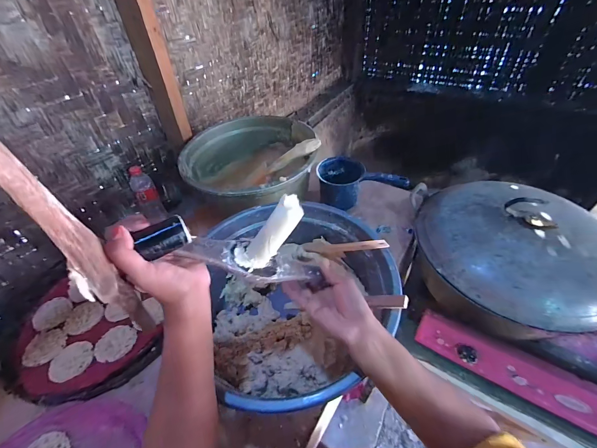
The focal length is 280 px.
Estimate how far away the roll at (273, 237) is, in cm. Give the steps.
Edges: (299, 201), (239, 266)
True size ≈ 11.6 cm
Size in pixels = √((299 − 239)² + (266 − 201)²) = 88 px
Depth = focal length × true size / size in pixels = 280 × 11.6 / 88 = 36.9 cm
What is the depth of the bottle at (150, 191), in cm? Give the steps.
Edges: (133, 165), (158, 222)
True size ≈ 20.6 cm
Size in pixels = √((158 − 133)² + (222 − 165)²) = 62 px
Depth = focal length × true size / size in pixels = 280 × 20.6 / 62 = 93.0 cm
